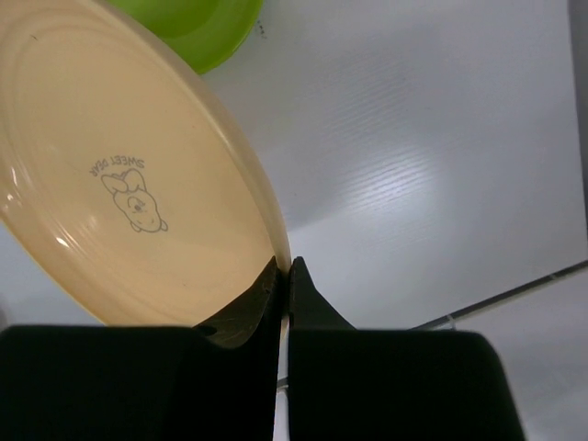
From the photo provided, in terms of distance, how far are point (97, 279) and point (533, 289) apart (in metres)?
0.42

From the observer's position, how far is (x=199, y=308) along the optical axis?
19.6 centimetres

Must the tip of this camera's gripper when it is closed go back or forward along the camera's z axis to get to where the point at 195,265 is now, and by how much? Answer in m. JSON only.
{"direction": "forward", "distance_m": 0.035}

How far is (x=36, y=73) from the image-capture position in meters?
0.16

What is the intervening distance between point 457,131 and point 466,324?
0.22 meters

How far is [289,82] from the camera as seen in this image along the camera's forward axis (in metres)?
0.29

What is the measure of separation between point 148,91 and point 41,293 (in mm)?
303

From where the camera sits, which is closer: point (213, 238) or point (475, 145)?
point (213, 238)

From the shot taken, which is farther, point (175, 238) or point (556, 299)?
point (556, 299)

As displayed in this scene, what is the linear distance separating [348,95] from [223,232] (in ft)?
0.61

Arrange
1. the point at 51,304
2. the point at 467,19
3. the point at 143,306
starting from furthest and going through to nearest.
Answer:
1. the point at 51,304
2. the point at 467,19
3. the point at 143,306

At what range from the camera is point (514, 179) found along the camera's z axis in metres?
0.34

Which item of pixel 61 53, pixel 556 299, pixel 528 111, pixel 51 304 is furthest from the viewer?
pixel 556 299

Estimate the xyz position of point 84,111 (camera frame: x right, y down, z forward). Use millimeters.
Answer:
(-100, -49, 163)

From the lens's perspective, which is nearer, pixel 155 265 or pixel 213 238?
pixel 213 238

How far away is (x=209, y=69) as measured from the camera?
265mm

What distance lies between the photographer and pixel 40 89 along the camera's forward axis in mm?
163

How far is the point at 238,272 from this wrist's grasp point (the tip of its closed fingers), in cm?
3.4

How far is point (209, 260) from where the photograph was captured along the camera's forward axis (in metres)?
0.18

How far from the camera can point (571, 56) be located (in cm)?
30.3

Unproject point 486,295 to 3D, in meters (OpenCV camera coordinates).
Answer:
(0.203, 0.085, 0.394)

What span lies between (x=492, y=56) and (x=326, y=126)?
149 millimetres

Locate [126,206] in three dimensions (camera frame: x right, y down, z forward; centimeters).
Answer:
(-9.2, -0.6, 18.7)

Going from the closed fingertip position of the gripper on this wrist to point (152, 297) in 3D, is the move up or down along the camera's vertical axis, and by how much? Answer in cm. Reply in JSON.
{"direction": "down", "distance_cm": 2.7}

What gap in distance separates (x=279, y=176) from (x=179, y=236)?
0.15m

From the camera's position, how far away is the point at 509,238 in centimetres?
36.7

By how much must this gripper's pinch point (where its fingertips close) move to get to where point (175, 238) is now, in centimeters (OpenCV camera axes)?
(-5.8, -0.9, 3.3)
